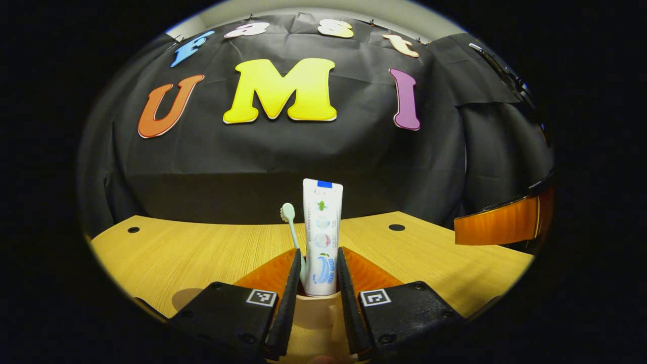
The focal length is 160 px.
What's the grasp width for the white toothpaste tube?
Just about 26 millimetres.
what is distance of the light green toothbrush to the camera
The depth is 182 millimetres.
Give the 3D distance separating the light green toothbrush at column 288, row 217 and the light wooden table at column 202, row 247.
approx 249 millimetres
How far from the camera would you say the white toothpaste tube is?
The depth is 124 millimetres.
